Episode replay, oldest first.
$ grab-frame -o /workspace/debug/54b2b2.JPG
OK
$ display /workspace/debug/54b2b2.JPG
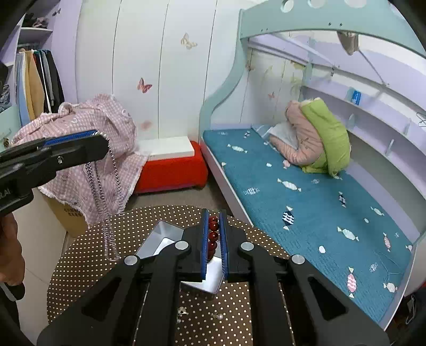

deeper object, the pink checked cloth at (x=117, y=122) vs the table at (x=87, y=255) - the pink checked cloth
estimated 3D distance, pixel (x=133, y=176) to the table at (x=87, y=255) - 0.922 m
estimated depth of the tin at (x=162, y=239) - 0.298 m
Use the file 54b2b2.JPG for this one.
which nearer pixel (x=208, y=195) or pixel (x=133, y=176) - pixel (x=133, y=176)
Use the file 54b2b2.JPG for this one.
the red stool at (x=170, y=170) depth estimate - 1.255 m
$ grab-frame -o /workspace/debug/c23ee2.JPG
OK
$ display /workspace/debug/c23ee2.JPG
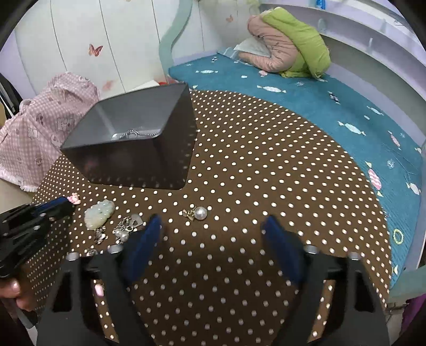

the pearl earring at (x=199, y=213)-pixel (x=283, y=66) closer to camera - the pearl earring at (x=199, y=213)
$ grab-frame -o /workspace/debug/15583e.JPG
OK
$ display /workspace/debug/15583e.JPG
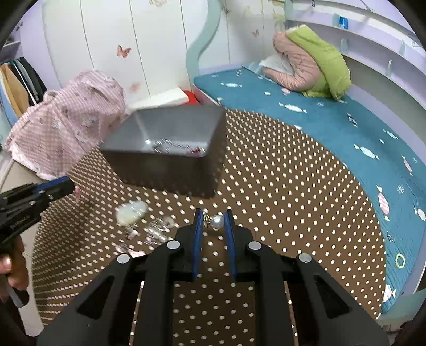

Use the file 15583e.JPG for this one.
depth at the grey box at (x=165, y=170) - 0.164 m
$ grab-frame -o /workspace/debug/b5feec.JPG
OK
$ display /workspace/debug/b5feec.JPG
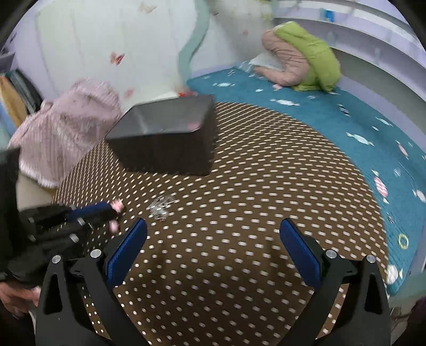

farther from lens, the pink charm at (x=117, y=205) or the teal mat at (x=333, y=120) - the teal mat
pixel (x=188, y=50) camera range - 1.129 m
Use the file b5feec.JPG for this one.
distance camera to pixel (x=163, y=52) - 1.062 m
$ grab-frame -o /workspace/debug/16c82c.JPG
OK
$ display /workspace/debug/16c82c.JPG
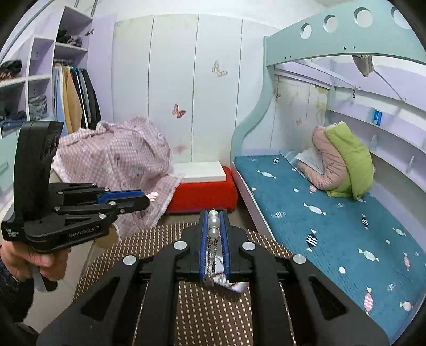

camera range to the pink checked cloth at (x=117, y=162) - 0.750 m
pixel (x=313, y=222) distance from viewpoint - 0.803 m
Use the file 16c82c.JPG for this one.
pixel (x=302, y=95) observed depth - 1.387 m
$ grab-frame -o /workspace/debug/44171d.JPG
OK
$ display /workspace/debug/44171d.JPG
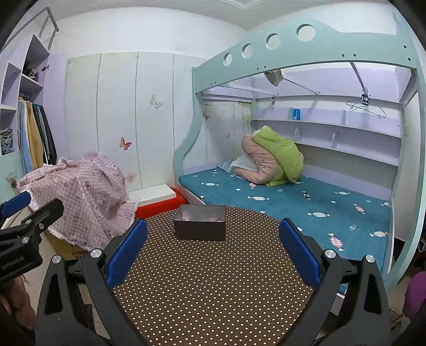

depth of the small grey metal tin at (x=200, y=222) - 0.420 m
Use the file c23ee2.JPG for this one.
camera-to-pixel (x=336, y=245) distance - 0.105 m
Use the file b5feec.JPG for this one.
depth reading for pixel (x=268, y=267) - 0.126 m
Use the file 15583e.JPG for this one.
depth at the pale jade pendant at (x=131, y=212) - 0.176 m
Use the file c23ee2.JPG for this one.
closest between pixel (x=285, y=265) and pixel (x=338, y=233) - pixel (x=285, y=265)
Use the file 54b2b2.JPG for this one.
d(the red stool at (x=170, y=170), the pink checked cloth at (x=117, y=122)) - 0.549 m
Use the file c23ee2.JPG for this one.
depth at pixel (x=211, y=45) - 1.195 m
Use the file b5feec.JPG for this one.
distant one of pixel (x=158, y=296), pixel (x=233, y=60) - pixel (x=233, y=60)
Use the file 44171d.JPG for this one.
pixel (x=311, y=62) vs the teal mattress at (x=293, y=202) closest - pixel (x=311, y=62)
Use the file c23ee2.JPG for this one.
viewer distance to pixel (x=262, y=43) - 0.897 m
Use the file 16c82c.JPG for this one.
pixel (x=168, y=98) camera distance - 1.280 m
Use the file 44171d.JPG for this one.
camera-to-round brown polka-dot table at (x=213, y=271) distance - 0.329 m
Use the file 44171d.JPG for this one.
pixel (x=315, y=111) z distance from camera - 1.401 m
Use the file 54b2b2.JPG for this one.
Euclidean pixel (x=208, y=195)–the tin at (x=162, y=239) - 1.147 m
